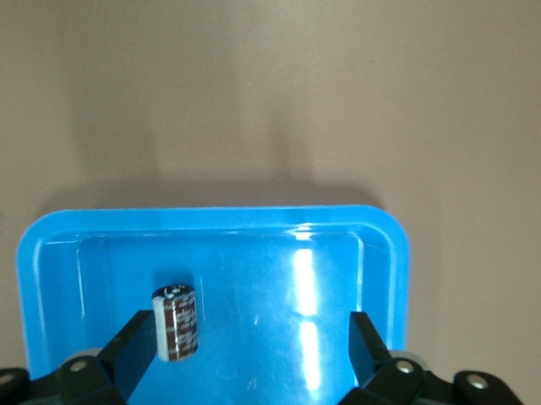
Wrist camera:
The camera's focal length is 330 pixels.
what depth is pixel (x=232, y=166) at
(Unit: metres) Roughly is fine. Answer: 0.24 metres
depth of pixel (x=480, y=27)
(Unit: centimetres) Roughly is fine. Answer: 24 centimetres
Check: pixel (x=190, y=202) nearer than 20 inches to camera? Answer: yes
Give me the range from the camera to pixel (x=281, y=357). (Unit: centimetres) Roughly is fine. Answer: 26 centimetres
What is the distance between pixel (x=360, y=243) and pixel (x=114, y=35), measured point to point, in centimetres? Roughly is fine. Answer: 23 centimetres
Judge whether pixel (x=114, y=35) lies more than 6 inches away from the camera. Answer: yes
